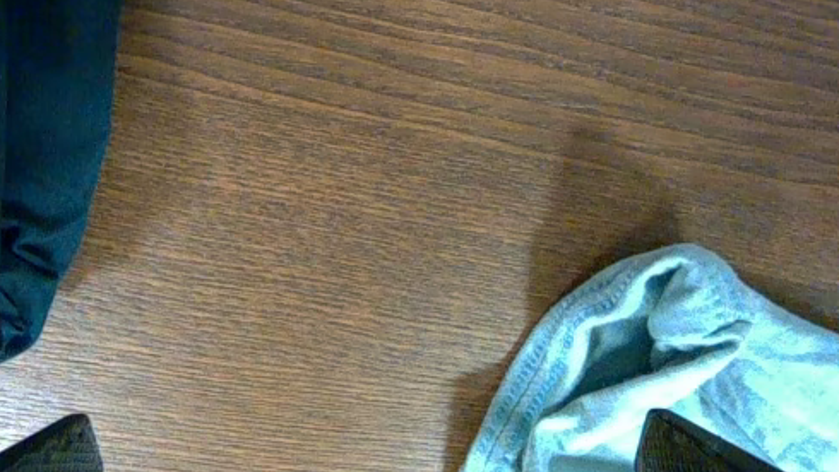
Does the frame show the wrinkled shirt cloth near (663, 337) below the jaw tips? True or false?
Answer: False
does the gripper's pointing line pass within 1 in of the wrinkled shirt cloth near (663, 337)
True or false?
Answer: False
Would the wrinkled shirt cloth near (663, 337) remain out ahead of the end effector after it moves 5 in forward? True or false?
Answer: False
